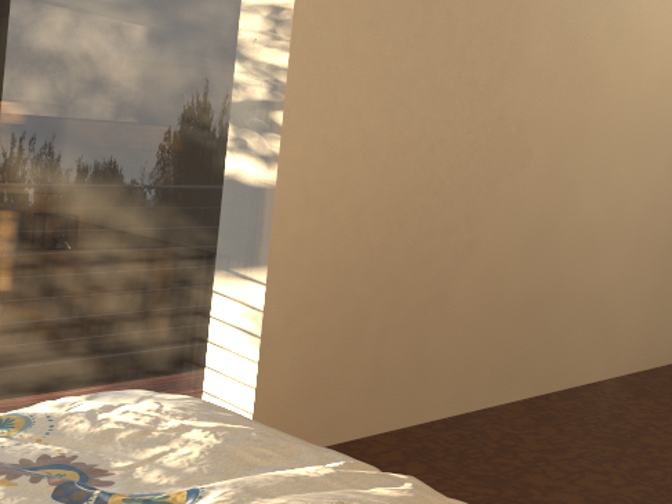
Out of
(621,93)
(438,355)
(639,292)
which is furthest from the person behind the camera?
(639,292)

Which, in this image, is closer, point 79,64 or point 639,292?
point 79,64

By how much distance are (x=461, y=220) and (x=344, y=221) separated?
66 centimetres

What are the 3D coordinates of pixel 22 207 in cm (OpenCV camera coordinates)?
(-81, -12, 340)

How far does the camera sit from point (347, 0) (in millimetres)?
4071

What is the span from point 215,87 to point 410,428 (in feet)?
5.21

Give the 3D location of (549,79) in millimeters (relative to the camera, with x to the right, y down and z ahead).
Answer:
(881, -716, 4994)

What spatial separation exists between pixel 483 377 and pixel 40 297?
6.82 ft

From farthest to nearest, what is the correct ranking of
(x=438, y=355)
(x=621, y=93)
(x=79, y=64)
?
(x=621, y=93), (x=438, y=355), (x=79, y=64)

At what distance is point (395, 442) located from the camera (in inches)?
176

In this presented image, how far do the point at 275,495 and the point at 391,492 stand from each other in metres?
0.19

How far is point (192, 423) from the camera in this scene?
2.35 m

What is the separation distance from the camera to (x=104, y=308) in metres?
3.64

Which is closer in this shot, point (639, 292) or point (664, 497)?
point (664, 497)

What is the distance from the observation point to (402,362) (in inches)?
181

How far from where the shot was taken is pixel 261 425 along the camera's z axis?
239 cm

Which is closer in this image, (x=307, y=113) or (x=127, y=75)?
(x=127, y=75)

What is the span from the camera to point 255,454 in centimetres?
224

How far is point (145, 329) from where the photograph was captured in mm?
3757

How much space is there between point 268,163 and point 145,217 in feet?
1.59

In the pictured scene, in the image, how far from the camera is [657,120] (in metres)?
5.71

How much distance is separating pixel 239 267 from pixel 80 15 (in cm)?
96

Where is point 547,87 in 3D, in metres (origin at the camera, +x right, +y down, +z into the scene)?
(0.87, -0.68, 4.99)
